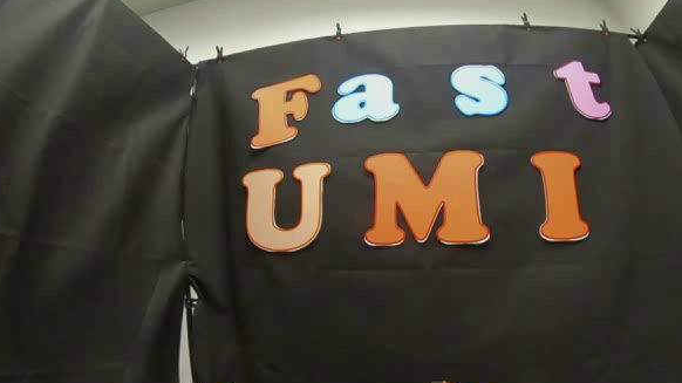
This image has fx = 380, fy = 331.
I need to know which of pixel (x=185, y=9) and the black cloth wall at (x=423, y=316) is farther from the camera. pixel (x=185, y=9)
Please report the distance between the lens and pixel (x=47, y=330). 76.6cm
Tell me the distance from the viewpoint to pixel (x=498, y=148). 119.2cm
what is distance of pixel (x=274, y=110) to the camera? 150.9cm
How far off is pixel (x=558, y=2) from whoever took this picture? 201.3cm
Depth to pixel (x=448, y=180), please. 117.4cm
